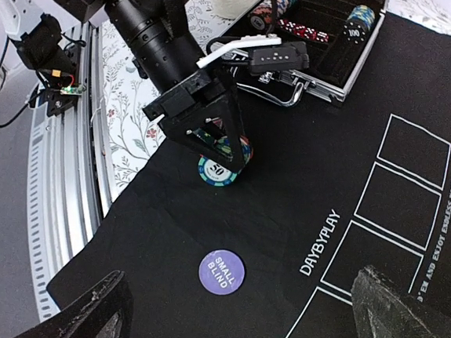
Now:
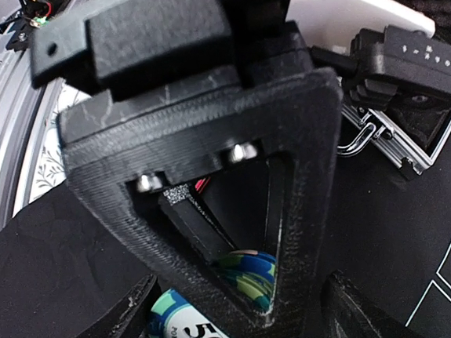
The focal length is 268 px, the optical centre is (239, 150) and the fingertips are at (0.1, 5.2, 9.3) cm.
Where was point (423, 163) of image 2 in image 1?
[340, 94]
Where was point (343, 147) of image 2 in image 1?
[288, 101]
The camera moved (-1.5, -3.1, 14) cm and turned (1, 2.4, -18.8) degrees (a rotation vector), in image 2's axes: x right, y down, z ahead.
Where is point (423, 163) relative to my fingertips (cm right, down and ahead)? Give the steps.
In image 1: (340, 94)
Lens distortion: too large to triangulate
Estimated depth: about 17.0 cm
Right of the camera: about 14.0 cm
Down from the camera: about 1.0 cm
Offset = (right, down, depth) - fingertips = (14.0, 1.0, 17.0) - (0.1, 5.2, 9.3) = (13.9, -4.2, 7.7) cm
Would the fingertips close on that exact spot? no
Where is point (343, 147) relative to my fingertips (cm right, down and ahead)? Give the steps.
In image 1: (288, 101)
Lens distortion: too large to triangulate
Estimated depth: about 18.9 cm
Right of the camera: about 7.8 cm
Down from the camera: about -0.3 cm
Offset = (right, down, depth) - fingertips = (7.8, -0.3, 18.9) - (0.1, 5.2, 9.3) = (7.7, -5.5, 9.6) cm
Would the fingertips close on that exact spot? no
